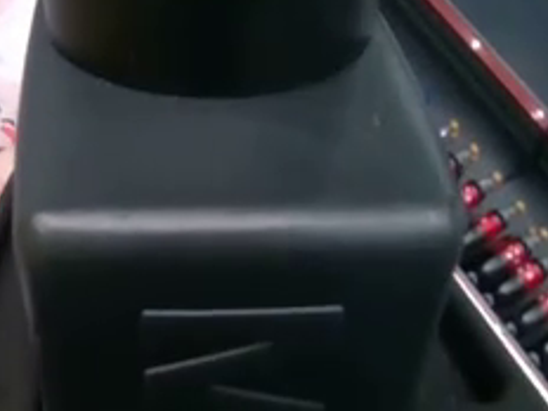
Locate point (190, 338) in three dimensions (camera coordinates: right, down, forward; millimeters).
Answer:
(-7, 11, 64)

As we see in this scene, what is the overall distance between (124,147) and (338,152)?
18 mm

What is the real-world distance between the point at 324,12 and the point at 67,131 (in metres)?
0.02

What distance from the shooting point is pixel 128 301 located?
2.39 inches

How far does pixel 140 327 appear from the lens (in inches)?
2.47

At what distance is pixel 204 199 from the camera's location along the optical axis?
0.06 meters

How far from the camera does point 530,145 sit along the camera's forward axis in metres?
2.46

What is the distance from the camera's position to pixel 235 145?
0.212 feet

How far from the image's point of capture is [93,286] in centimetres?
5.9

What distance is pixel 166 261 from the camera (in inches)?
2.32

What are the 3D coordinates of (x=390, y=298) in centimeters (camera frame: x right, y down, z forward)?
(0.9, 0.8, 6.5)

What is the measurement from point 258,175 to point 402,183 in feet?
0.04

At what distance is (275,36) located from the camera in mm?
66

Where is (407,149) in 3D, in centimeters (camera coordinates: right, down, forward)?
(1.1, -0.5, 6.7)

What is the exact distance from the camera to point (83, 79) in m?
0.07

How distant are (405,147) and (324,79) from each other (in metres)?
0.01
